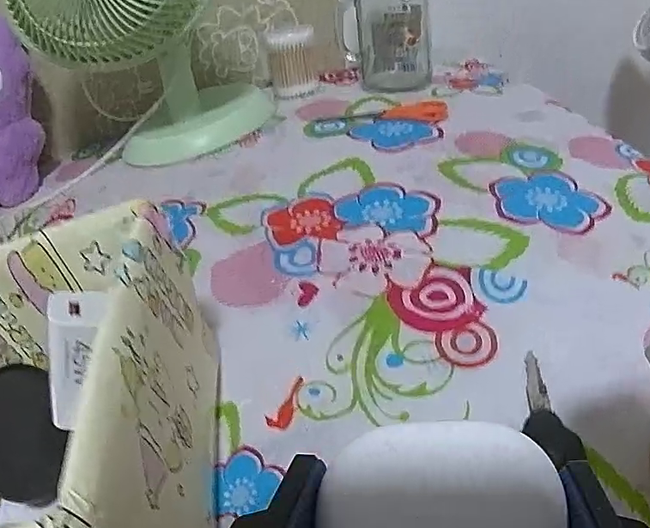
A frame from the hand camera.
Input: Which is the closer of the two, pixel (628, 141) or pixel (540, 519)?
Output: pixel (540, 519)
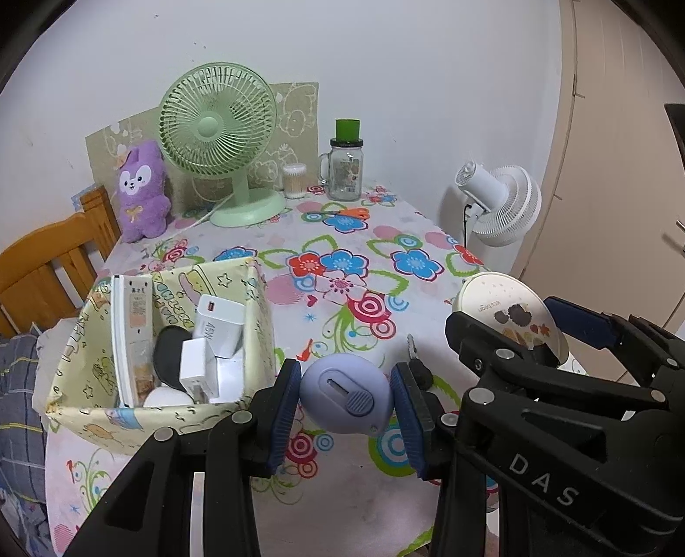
Input: Which is the closer of the two, pixel (531, 307) or pixel (197, 281)?
Output: pixel (531, 307)
